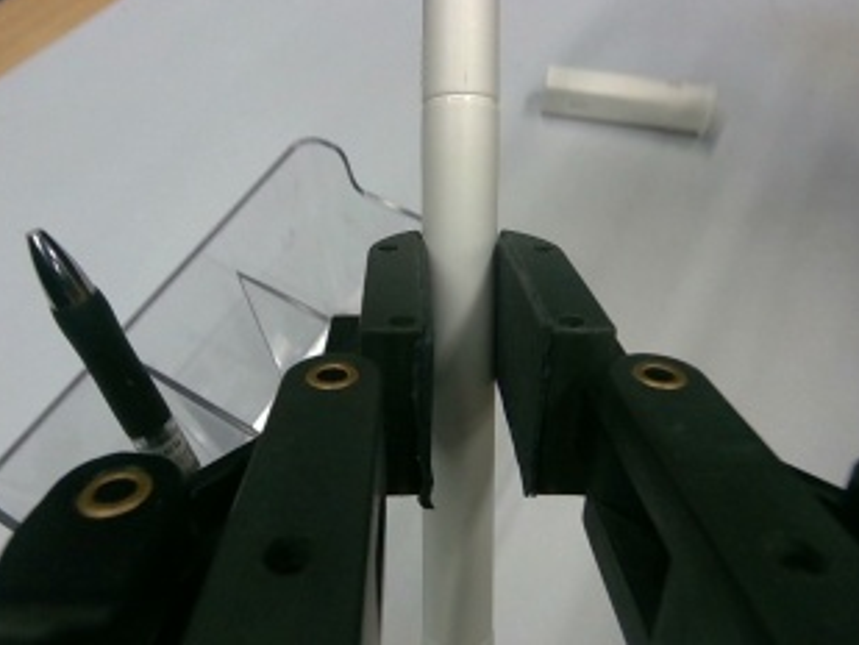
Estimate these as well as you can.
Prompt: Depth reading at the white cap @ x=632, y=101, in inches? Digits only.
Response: 12.6

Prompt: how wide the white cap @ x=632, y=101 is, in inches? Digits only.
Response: 0.9

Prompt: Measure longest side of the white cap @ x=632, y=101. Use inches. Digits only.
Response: 3.4

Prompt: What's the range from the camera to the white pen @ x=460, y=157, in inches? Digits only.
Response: 3.5

